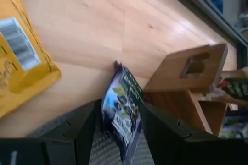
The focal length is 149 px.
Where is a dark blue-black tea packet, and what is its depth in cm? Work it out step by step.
Pixel: (123, 98)
Edge pixels: (119, 149), (124, 66)
Size in pixels = sqrt((124 - 119)**2 + (149 - 66)**2) = 83 px
Real size ~ 7.5 cm
Distance = focal length * real size / size in pixels = 149 * 7.5 / 83 = 13.5 cm
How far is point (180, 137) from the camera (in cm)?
6.0
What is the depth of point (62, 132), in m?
0.063
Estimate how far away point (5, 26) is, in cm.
8.7
